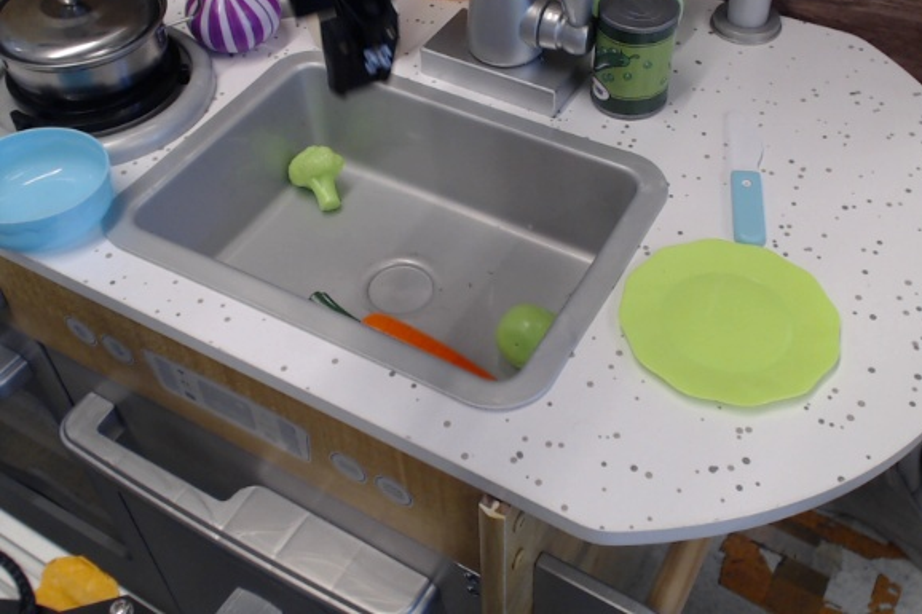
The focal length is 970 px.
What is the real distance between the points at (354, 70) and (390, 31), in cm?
3.2
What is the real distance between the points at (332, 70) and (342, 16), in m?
0.029
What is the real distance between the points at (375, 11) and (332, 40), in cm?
2.7
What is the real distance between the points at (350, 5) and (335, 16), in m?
0.017
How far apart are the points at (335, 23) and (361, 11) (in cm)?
2.0
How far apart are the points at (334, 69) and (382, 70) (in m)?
0.028
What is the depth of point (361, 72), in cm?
41.7
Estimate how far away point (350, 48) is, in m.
0.388
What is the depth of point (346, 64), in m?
0.395
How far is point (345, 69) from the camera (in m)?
0.398
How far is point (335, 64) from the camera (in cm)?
39.4
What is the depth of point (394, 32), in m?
0.393
